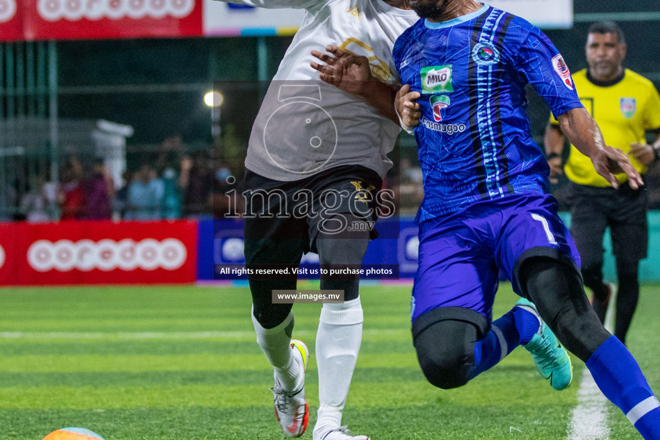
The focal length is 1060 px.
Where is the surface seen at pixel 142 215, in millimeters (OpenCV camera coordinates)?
(-2986, -69, 16879)

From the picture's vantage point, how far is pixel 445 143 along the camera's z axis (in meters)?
3.80

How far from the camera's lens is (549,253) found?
140 inches

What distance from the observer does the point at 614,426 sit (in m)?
4.82

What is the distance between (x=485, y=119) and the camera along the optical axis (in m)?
3.75

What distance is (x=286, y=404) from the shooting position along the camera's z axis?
4.67 metres

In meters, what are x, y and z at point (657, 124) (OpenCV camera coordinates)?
(2.03, -0.59, 6.64)

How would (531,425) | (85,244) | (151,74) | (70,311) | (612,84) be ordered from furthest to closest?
(151,74) → (85,244) → (70,311) → (612,84) → (531,425)

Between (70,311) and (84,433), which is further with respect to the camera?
(70,311)

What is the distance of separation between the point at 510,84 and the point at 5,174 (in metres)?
14.7

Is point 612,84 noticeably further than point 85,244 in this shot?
No

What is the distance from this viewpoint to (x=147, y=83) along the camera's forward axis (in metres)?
34.2

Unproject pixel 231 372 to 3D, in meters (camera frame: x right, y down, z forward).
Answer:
(-0.66, 1.03, 7.20)

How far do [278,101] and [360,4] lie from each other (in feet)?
1.67

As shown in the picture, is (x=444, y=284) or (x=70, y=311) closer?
(x=444, y=284)

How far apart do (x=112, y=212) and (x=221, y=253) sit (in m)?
1.98

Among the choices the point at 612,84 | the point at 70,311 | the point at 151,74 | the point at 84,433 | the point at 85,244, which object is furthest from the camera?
the point at 151,74

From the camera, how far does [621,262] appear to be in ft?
21.7

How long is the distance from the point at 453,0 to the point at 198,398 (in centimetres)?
312

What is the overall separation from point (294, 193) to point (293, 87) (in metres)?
0.42

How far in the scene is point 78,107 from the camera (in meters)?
39.1

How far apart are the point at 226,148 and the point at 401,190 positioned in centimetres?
493

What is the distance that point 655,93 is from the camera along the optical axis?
6611 millimetres
